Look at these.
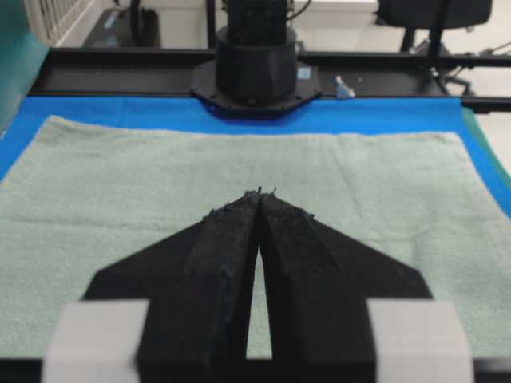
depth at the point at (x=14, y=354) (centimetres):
8.6
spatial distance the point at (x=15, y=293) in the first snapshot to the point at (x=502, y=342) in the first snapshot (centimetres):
8.6
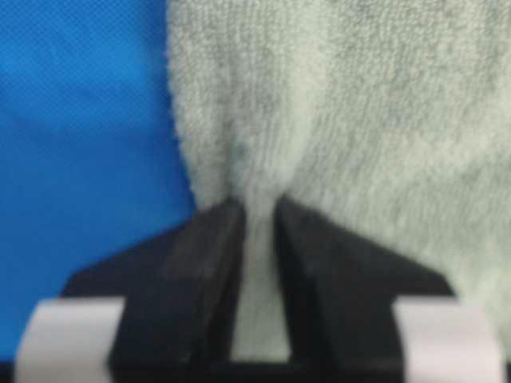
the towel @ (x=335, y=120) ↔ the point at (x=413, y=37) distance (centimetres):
2.9
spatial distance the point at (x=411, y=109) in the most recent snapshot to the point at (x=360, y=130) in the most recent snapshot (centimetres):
1.5
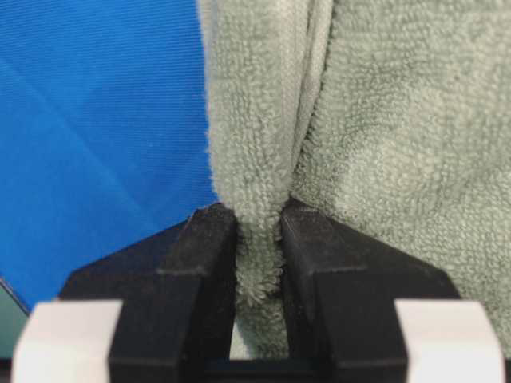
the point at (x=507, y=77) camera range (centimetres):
12.7
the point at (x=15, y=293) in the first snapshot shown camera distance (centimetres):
8.9
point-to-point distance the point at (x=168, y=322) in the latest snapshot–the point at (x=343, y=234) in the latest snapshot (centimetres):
4.9
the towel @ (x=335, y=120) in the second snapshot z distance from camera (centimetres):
13.9
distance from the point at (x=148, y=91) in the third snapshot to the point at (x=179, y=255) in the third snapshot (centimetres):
14.0
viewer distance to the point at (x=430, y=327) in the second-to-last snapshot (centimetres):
7.6
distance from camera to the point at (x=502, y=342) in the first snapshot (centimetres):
8.9
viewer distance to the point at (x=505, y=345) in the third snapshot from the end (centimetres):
8.8
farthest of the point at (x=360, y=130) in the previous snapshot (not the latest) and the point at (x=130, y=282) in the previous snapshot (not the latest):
point at (x=360, y=130) in the previous snapshot (not the latest)
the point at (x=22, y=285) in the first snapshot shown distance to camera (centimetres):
9.0
